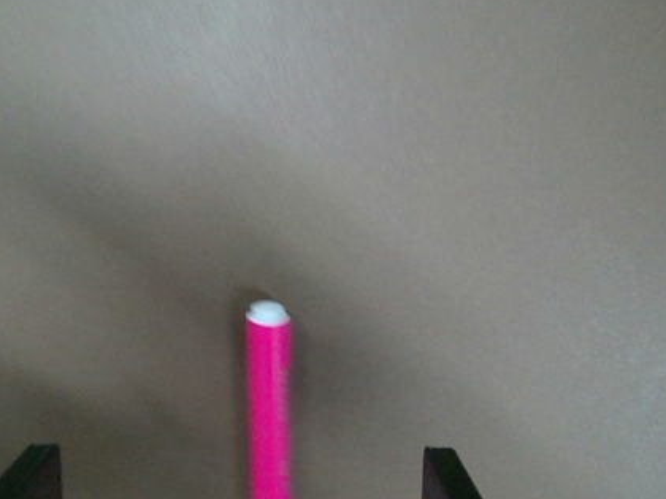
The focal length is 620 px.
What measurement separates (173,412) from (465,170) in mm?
146

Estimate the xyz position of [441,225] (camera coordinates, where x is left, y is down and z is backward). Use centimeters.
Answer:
(-4.1, -0.9, -23.8)

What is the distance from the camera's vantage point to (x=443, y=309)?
9.69 inches

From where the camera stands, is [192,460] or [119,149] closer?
[119,149]

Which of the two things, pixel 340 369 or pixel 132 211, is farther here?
pixel 340 369

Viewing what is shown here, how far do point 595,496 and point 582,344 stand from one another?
0.233 ft

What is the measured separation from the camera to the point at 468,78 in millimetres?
227

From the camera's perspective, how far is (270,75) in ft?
0.71

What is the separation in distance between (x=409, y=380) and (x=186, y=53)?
152 millimetres

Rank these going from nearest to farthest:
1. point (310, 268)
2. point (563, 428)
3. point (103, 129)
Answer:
1. point (103, 129)
2. point (310, 268)
3. point (563, 428)

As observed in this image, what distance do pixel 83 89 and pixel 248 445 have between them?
0.15 meters

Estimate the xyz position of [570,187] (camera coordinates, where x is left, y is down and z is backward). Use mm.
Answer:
(-90, -24, -242)

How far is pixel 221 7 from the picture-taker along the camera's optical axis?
0.21 m

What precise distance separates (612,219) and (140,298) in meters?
0.18

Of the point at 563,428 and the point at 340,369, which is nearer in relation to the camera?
the point at 340,369

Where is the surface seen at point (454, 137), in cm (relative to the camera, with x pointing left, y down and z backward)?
(-4.5, -4.2, -23.1)

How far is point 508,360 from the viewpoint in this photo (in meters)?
0.26

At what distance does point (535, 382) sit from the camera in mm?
260

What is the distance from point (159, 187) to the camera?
0.714ft

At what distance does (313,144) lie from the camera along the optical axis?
8.79 inches

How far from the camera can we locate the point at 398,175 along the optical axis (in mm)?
231

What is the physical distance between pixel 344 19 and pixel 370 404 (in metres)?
0.15

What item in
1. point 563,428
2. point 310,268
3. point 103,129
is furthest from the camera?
point 563,428
